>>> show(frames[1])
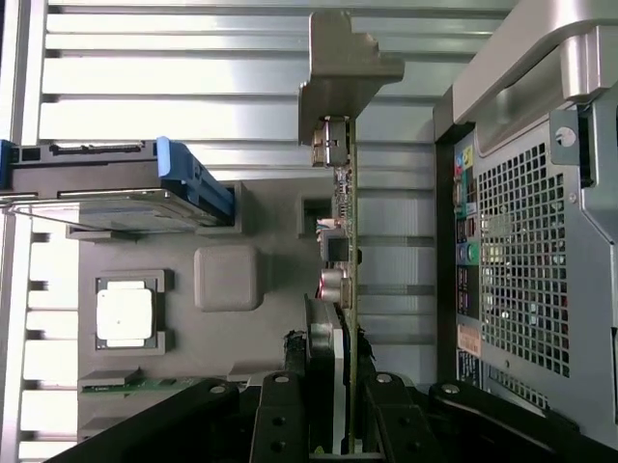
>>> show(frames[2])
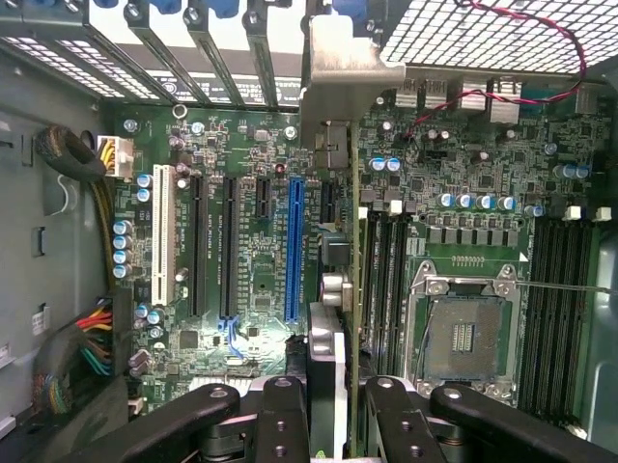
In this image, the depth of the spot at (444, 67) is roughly 0.21 m.
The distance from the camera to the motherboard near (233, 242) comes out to 0.24 m.
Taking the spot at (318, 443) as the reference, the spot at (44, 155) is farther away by 0.06 m.
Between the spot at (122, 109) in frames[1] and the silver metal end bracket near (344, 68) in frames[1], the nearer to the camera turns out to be the silver metal end bracket near (344, 68) in frames[1].
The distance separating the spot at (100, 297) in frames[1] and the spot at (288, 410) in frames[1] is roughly 0.25 m.
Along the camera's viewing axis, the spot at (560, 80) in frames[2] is 0.21 m out.
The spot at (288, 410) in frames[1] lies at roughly 0.09 m from the camera.
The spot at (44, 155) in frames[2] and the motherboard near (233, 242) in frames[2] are 0.11 m apart.
